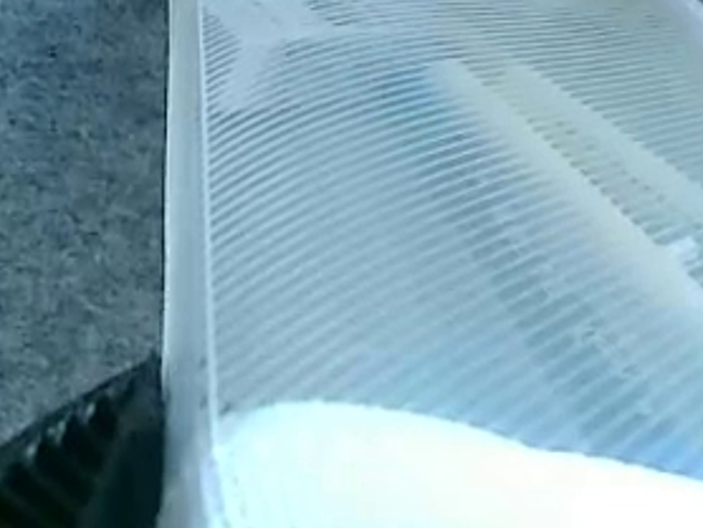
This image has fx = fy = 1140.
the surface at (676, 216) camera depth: 250 mm
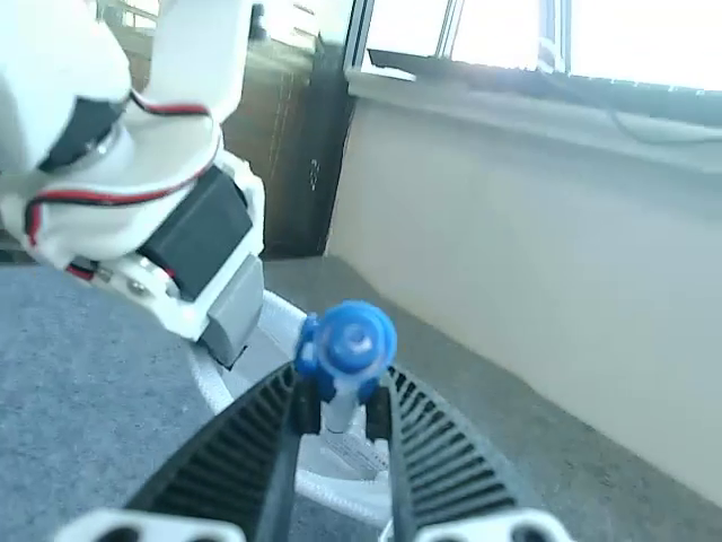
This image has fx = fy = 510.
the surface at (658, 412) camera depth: 459 mm
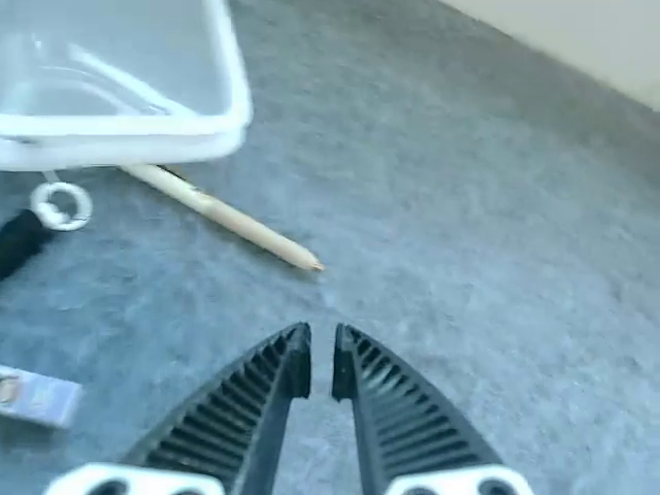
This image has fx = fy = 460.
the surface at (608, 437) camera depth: 261 mm
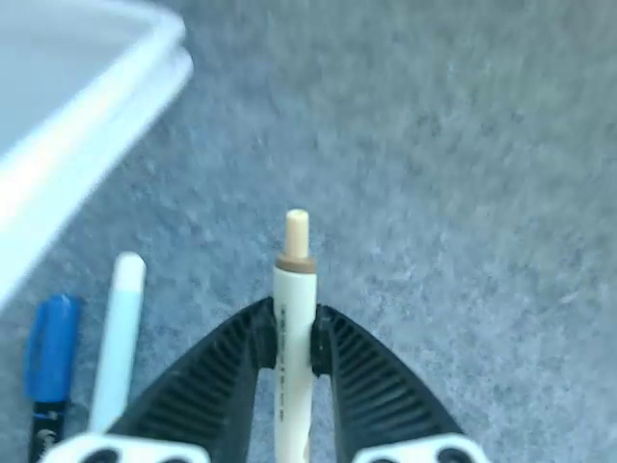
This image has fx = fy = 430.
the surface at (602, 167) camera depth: 200 mm
